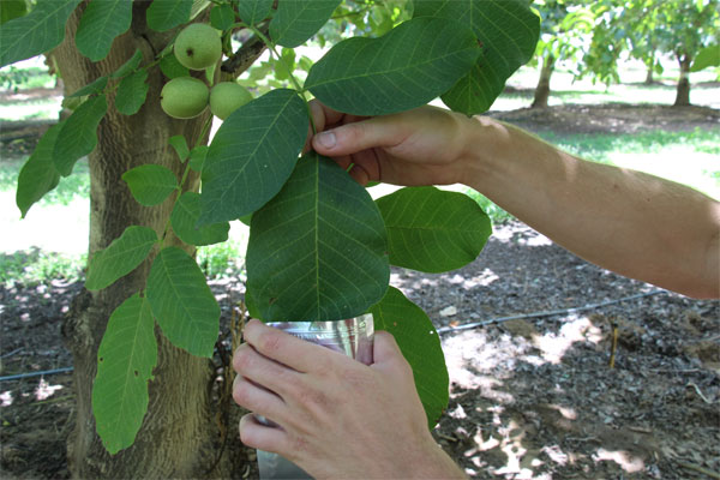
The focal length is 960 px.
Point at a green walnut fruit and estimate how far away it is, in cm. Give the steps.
Location: (198, 47)
Edges: (177, 58), (219, 35)
Apparent size = √((219 - 177)² + (58 - 35)²) = 48 px
Physical size ≈ 4.5 cm
Depth = focal length × physical size / apparent size = 960 × 4.5 / 48 = 90.0 cm
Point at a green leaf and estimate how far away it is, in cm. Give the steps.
Location: (394, 67)
Edges: (307, 89), (477, 45)
Apparent size = √((477 - 307)² + (89 - 45)²) = 176 px
Physical size ≈ 14.8 cm
Depth = focal length × physical size / apparent size = 960 × 14.8 / 176 = 80.7 cm
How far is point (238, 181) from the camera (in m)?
0.781
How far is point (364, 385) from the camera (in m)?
0.806
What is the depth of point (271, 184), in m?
0.776
